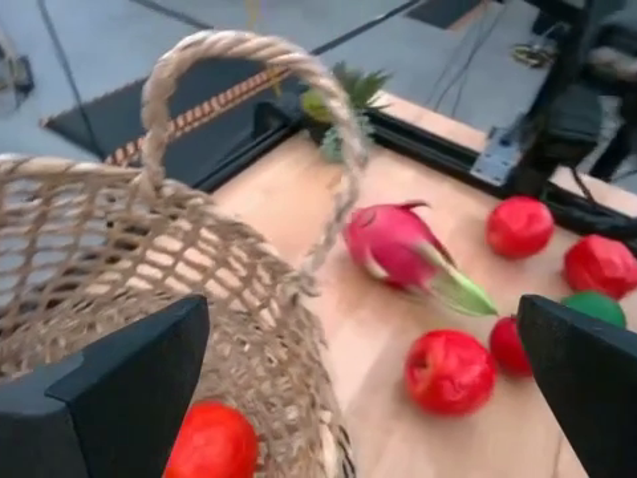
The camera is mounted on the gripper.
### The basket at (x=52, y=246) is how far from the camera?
From the lens, the basket at (x=52, y=246) is about 34.5 cm away.

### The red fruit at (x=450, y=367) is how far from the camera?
From the lens, the red fruit at (x=450, y=367) is about 37.4 cm away.

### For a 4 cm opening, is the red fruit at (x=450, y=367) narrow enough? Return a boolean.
false

